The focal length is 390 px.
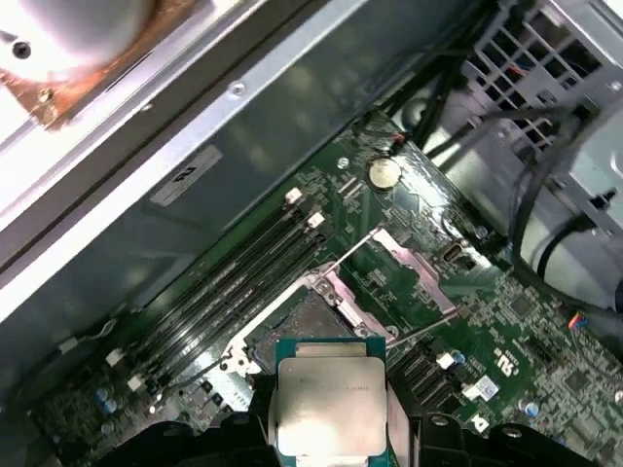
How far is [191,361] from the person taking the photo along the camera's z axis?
0.247 meters

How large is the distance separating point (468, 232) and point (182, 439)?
0.696 ft

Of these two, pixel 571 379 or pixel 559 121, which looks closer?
pixel 559 121

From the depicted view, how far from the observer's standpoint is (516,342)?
246 mm

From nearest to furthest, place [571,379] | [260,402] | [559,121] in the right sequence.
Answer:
[260,402]
[559,121]
[571,379]

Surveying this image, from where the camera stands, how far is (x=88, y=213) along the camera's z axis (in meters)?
0.104

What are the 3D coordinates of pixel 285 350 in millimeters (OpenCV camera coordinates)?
(-10, 45, 155)

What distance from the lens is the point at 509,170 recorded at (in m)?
0.268

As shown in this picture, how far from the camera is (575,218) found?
26.2cm

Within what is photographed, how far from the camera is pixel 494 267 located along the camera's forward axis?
25.0 centimetres

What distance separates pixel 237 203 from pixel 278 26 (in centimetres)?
13.0

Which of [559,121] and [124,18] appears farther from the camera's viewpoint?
[124,18]

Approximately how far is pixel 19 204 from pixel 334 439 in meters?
0.271

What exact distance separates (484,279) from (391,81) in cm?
14.3

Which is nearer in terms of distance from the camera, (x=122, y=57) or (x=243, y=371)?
(x=243, y=371)

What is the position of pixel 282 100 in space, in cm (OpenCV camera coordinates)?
(-1.0, -5.1, 14.5)

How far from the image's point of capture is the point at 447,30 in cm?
24.8

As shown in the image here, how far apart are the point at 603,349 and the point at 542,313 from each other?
0.044 metres

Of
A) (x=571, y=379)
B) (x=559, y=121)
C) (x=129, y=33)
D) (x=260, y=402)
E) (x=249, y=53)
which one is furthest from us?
(x=129, y=33)

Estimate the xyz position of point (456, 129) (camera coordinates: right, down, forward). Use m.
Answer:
(0.104, -0.077, 0.273)

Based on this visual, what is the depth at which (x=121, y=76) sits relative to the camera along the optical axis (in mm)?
281

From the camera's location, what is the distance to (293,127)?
0.614 ft

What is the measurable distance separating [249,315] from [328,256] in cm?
6.3
